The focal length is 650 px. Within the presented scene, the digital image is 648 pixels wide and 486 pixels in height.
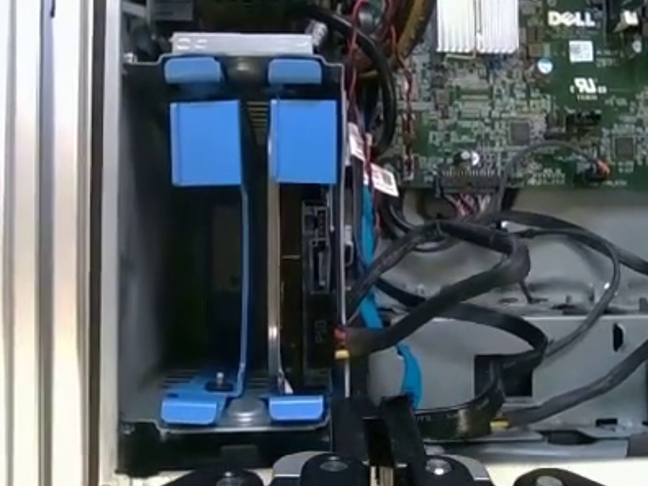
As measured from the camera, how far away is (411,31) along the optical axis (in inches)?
11.25

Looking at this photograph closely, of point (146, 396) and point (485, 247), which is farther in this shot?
point (485, 247)

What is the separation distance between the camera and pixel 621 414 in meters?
0.265

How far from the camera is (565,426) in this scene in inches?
10.22

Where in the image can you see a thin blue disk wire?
(369,305)

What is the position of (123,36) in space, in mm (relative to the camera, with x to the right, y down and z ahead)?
(-62, -64, 198)

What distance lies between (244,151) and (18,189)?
187mm

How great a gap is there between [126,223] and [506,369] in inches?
6.05

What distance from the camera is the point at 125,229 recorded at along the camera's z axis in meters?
0.198

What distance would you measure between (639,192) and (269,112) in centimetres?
25.3

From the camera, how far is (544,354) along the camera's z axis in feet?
0.855

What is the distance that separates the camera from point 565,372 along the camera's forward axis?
0.266 meters

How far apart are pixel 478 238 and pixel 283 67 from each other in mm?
164

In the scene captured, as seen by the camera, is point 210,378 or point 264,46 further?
point 210,378

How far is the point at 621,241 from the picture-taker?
0.364 meters

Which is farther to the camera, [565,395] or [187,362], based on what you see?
[187,362]

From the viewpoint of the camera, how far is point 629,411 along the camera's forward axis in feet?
0.869

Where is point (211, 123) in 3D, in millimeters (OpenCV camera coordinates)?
(-35, -37, 201)
